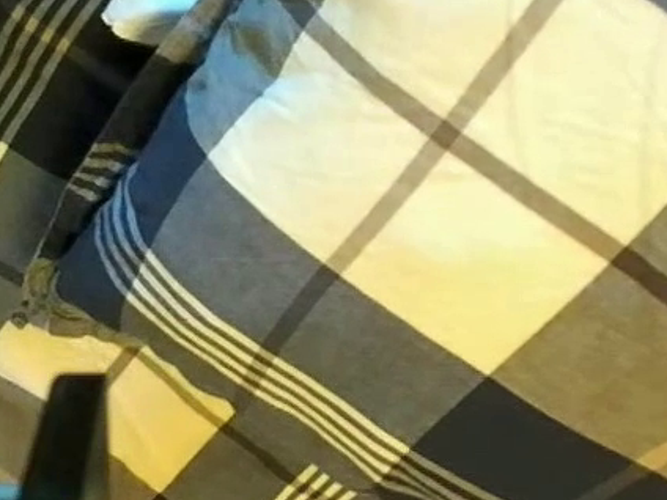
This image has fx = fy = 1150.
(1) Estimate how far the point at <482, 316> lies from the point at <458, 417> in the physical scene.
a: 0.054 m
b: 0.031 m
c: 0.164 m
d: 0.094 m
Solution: a
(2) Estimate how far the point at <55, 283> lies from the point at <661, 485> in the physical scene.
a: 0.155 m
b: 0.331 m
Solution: b
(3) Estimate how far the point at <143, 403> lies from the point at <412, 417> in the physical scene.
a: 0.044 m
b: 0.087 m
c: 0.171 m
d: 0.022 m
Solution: c
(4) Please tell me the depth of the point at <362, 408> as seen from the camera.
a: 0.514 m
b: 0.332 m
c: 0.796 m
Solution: a
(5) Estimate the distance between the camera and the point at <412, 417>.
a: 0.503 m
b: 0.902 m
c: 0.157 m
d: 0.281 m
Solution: a
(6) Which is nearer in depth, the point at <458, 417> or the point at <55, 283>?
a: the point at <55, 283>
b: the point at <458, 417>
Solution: b
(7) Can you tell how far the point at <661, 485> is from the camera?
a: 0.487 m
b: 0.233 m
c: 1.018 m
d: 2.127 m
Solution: a
